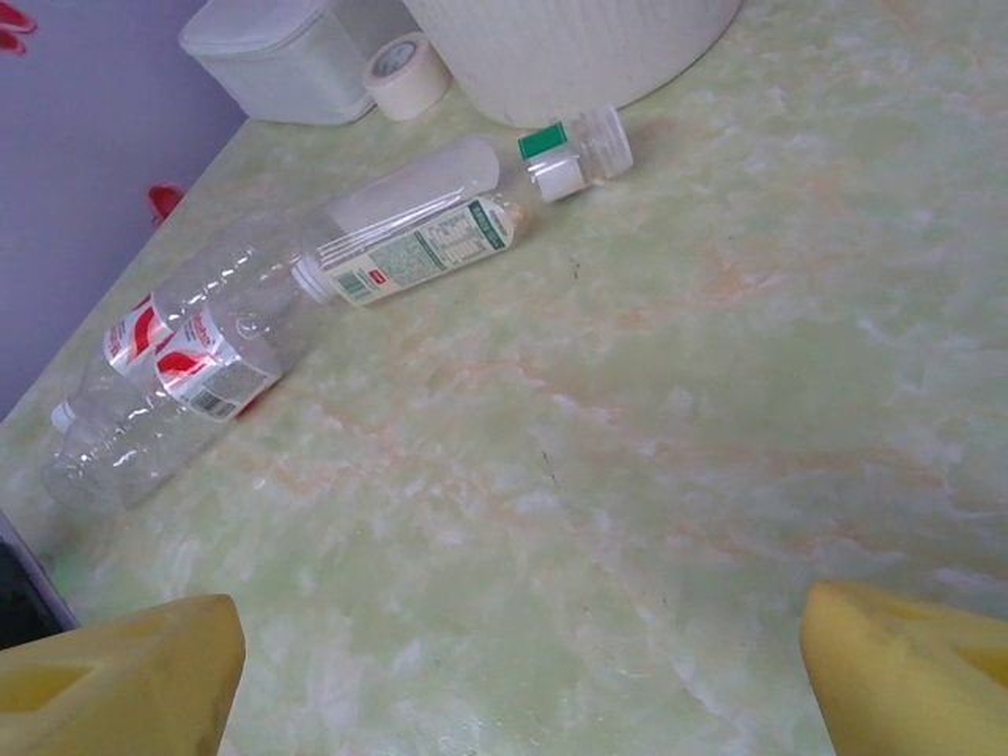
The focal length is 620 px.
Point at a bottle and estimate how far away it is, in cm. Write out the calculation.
Pixel: (243, 339)
Edges: (43, 480), (499, 168)
Size in the image = sqrt((499 - 43)^2 + (480 - 168)^2) = 553 px
True size ≈ 35.1 cm
Depth = focal length * true size / size in the image = 620 * 35.1 / 553 = 39.4 cm
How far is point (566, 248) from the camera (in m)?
0.369
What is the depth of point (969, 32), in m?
0.321
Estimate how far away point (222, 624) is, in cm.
8.9
